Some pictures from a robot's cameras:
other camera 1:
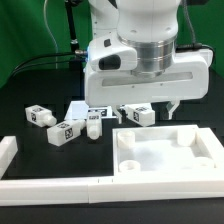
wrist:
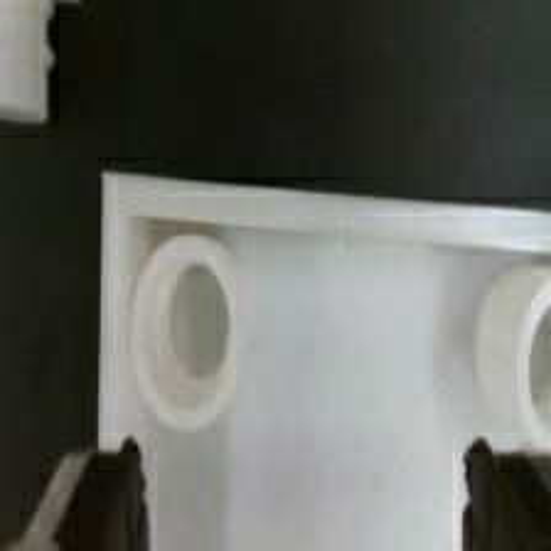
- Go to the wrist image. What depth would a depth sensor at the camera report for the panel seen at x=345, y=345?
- 14.4 cm.
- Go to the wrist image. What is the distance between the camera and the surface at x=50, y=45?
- 13.5 cm.
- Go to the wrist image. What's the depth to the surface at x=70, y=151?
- 14.0 cm.
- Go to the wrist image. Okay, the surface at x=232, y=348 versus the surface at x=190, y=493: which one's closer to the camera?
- The surface at x=232, y=348.
